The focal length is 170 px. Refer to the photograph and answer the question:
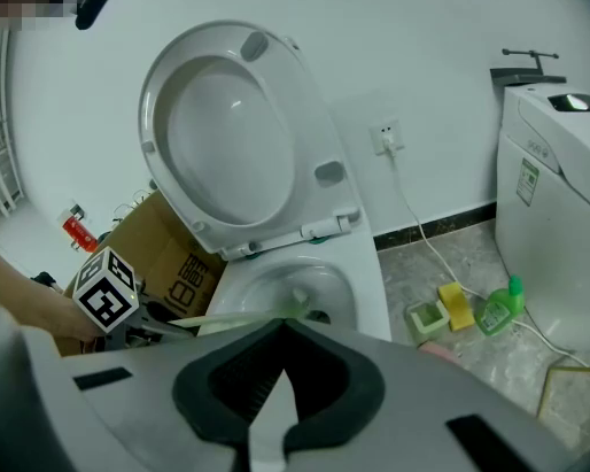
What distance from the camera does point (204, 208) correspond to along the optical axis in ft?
1.05

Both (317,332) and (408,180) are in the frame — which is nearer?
(317,332)

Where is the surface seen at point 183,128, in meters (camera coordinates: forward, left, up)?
(0.236, 0.194, 0.187)

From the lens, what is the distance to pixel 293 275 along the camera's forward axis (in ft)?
1.29

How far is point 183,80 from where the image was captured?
0.594 ft

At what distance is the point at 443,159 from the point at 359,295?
499 mm

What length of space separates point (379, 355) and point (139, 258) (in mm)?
464

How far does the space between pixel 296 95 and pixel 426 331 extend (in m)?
0.55

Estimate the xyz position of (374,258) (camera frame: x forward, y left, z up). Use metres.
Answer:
(0.253, -0.122, -0.036)

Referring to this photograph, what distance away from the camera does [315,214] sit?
0.951 feet

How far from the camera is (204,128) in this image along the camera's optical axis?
23.5 centimetres

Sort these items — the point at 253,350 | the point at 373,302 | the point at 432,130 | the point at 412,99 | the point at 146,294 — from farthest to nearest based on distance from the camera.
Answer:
1. the point at 432,130
2. the point at 412,99
3. the point at 146,294
4. the point at 373,302
5. the point at 253,350

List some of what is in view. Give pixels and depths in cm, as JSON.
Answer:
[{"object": "bowl", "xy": [288, 286], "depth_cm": 40.7}]

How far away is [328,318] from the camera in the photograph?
40.4 centimetres

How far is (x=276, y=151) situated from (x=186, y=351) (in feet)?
0.83

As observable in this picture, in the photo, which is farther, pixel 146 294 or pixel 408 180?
pixel 408 180

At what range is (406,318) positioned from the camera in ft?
1.43

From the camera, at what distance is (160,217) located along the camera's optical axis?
1.230 ft
